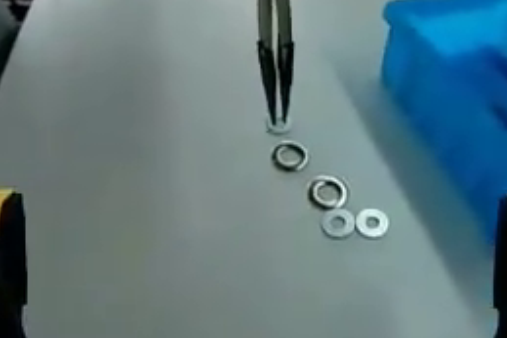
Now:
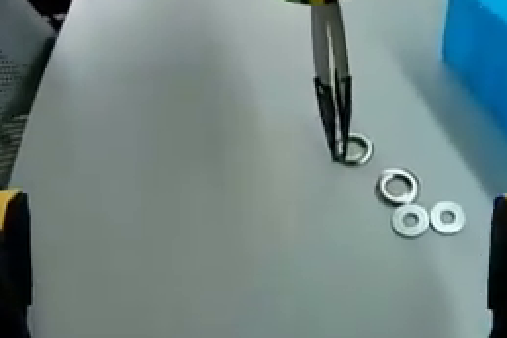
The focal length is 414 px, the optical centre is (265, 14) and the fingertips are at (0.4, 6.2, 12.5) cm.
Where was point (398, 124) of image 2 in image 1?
[333, 135]
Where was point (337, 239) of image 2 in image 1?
[272, 235]
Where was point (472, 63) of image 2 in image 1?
[408, 87]
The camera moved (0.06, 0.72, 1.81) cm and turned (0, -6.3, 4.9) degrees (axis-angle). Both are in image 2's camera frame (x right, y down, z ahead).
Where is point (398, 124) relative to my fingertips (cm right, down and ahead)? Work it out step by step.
Match in image 1: (333, 135)
Lens distortion: too large to triangulate
Depth by eye ≈ 19.5 cm
Right of the camera ≈ 6.7 cm
Down from the camera ≈ 5.5 cm
Offset = (right, down, depth) - fingertips = (6.7, 5.5, 19.5) - (0.4, 6.2, 12.5) = (6.3, -0.7, 7.0) cm
Would closing now pinch that exact spot? no
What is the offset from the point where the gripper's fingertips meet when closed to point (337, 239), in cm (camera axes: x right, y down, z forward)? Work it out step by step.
Match in image 1: (272, 235)
Lens distortion: too large to triangulate
Depth by eye ≈ 14.6 cm
Right of the camera ≈ 2.9 cm
Down from the camera ≈ 9.0 cm
Offset = (right, down, depth) - fingertips = (2.9, 9.0, 14.6) - (0.4, 6.2, 12.5) = (2.5, 2.8, 2.1) cm
Would closing now pinch that exact spot? no
